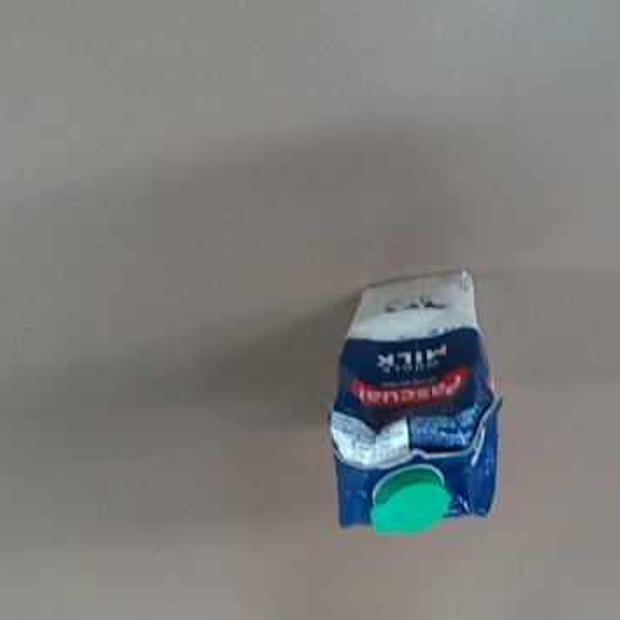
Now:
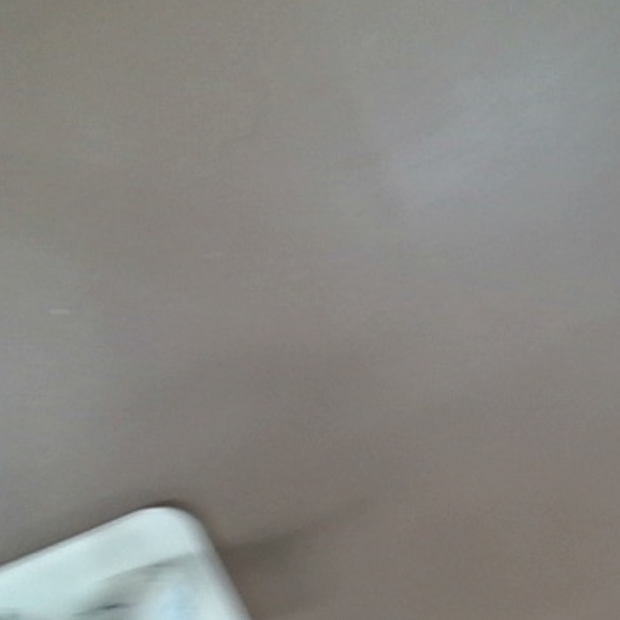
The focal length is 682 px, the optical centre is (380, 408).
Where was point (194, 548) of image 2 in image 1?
out of view
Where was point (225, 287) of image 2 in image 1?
out of view
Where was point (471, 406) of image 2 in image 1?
[168, 336]
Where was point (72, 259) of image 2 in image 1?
out of view
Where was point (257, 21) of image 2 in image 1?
out of view
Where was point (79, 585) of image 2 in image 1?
out of view
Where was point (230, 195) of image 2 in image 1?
out of view
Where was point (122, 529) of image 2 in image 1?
out of view
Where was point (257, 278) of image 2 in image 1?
out of view
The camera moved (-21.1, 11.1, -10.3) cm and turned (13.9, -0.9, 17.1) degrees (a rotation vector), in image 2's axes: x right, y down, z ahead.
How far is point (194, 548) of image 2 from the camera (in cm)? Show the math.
Match in image 1: out of view, so can't triangulate
Estimated depth ≈ 59.2 cm
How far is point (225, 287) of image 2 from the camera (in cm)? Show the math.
Match in image 1: out of view, so can't triangulate
Estimated depth ≈ 55.1 cm
